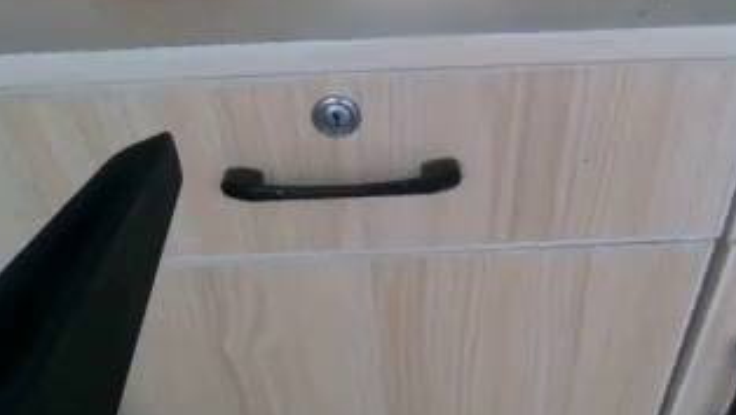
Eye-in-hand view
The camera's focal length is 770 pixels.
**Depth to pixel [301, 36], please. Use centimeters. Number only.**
36.3

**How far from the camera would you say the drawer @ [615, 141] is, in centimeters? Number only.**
38.5

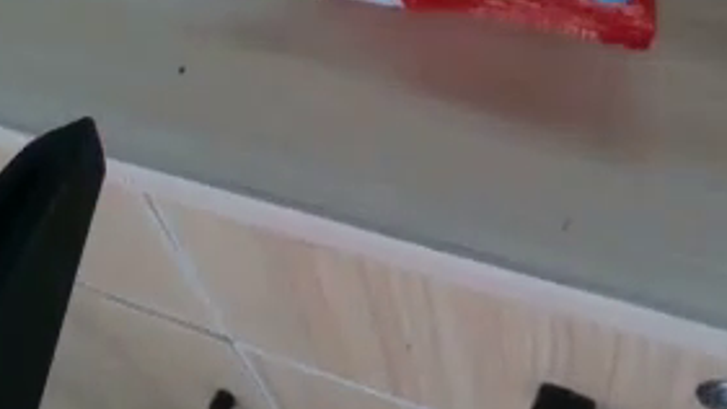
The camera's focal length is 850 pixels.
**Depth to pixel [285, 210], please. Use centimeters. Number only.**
28.9

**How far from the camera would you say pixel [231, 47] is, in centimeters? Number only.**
33.7

